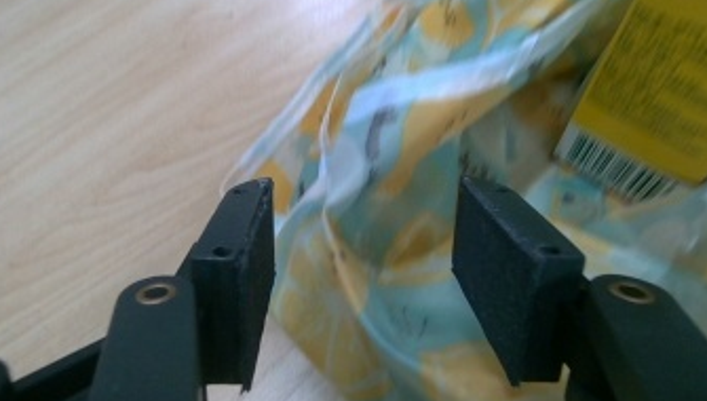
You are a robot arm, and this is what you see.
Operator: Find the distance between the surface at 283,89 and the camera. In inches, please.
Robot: about 8.2 in
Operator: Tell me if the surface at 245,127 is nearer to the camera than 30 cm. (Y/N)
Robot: Y
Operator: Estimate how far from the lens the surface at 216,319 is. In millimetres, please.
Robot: about 74 mm
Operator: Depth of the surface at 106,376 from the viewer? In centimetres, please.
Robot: about 5.3 cm
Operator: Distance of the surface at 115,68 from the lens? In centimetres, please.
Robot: about 22.4 cm
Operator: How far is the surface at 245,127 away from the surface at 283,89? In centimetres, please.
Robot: about 2.6 cm
